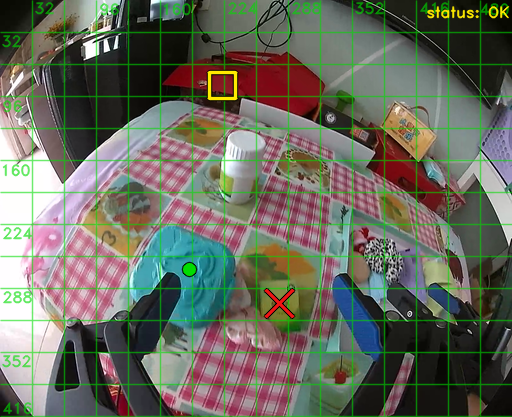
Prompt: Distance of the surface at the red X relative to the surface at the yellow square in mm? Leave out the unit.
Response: 597

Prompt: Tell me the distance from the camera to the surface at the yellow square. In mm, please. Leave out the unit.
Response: 496

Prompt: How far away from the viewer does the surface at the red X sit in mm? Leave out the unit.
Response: 210

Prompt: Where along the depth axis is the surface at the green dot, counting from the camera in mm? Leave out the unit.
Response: 150

